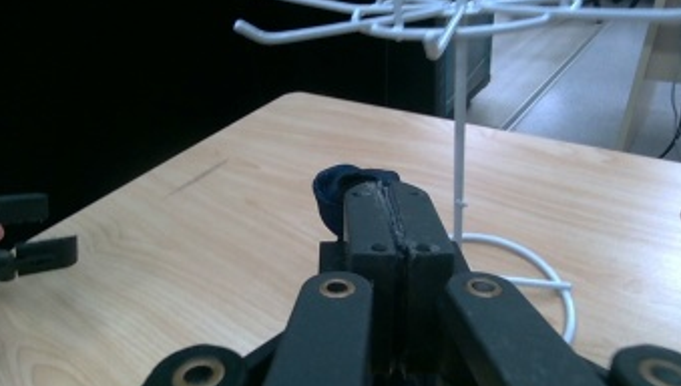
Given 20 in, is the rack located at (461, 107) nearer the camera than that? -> yes
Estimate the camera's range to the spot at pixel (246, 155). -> 21.1 in
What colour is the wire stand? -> The wire stand is white.
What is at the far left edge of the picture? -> It looks like part of another black robot gripper.
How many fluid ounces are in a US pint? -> There are 16 US fluid ounces in a US pint.
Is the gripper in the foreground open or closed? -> The gripper in the foreground is closed.
